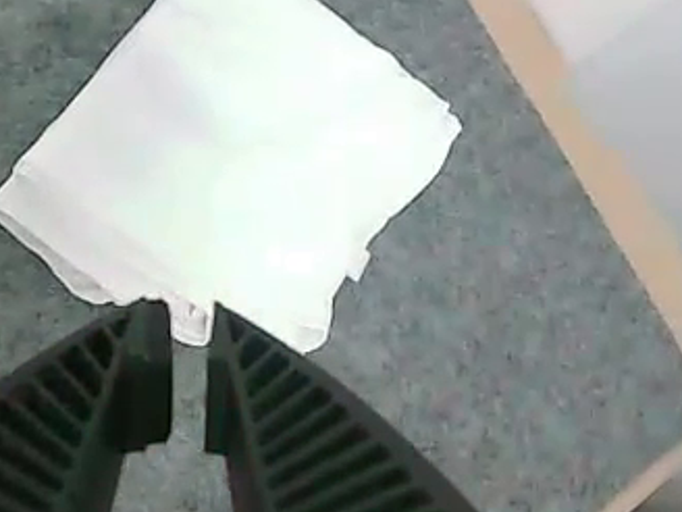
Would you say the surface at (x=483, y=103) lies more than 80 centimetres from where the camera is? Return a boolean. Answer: false
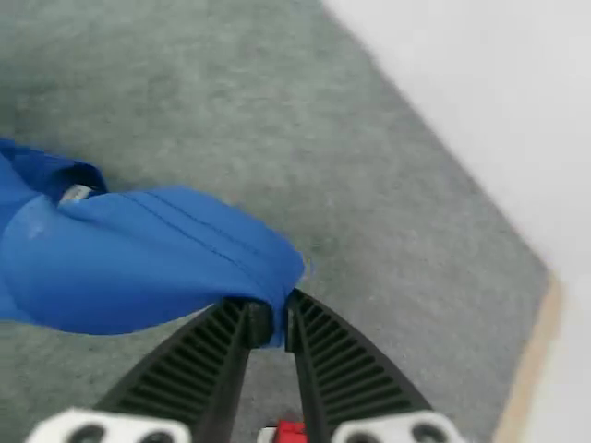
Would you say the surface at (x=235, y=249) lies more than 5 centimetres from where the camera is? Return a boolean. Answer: true
